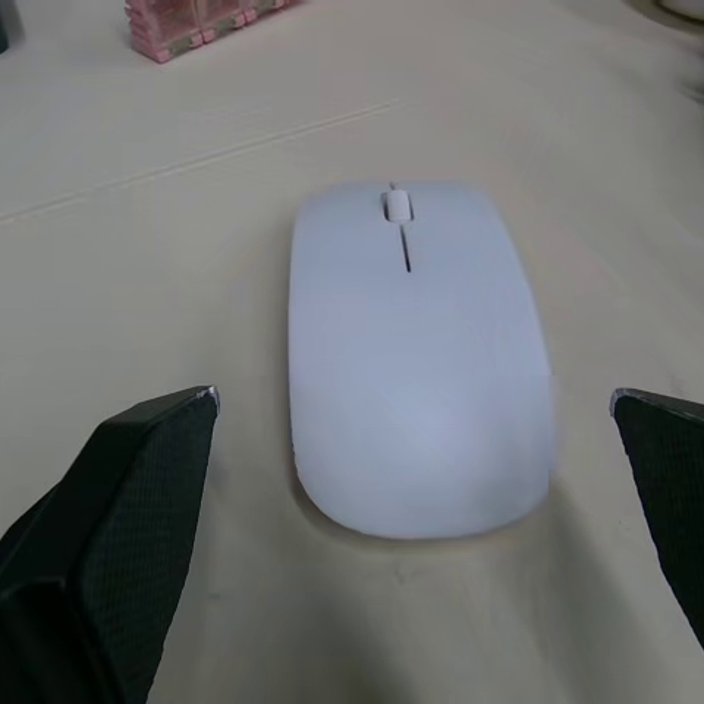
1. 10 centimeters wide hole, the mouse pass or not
yes
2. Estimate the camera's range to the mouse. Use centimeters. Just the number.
12.0
